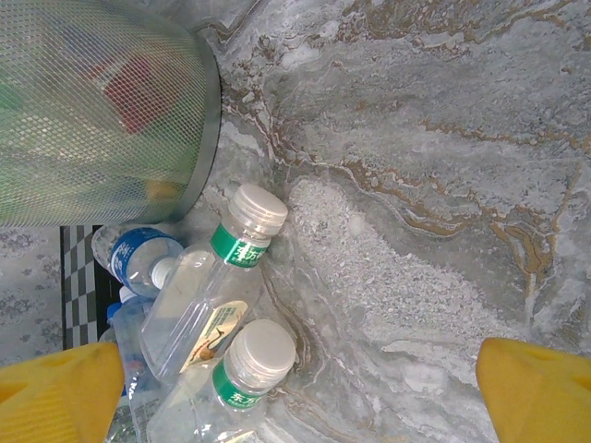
Hey, are your fingertips off to the left of the blue label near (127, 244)?
no

Keeping the gripper fixed, which way in the image must the white-capped bottle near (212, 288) be moved to line up with it: left or right?
right

Suppose the gripper extends 500 mm forward. Do the fingertips end up short of the point level with the blue label?
no

Does moving the gripper forward 70 mm result in the fingertips stopping short of the white-capped bottle?
yes

